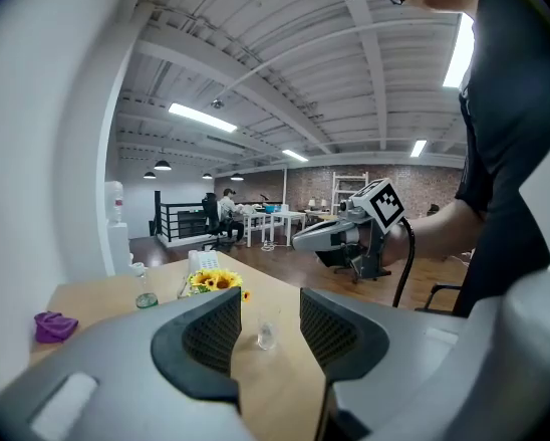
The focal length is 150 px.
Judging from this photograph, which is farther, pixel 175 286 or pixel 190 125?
pixel 190 125

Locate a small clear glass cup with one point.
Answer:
(266, 333)

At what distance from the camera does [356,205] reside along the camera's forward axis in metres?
0.240

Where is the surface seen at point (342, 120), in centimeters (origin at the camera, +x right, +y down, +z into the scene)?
(150.6, -219.3, 282.5)

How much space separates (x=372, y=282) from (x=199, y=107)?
4.436 metres

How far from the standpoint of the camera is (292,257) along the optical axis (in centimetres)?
297.8

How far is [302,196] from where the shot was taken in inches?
200.70

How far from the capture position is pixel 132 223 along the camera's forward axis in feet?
13.147

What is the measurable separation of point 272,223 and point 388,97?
3553 mm

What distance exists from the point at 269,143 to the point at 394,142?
3.740m

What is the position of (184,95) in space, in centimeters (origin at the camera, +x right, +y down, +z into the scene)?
(-160.3, -224.1, 197.8)

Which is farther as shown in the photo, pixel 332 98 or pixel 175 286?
pixel 332 98

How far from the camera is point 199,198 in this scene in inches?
220.81

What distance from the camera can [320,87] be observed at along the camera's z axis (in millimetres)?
1934

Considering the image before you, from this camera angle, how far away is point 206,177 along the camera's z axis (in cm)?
535.6

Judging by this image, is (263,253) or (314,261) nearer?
(314,261)

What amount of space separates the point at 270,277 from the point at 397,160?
16.549 ft

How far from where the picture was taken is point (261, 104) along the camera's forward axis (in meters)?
2.070
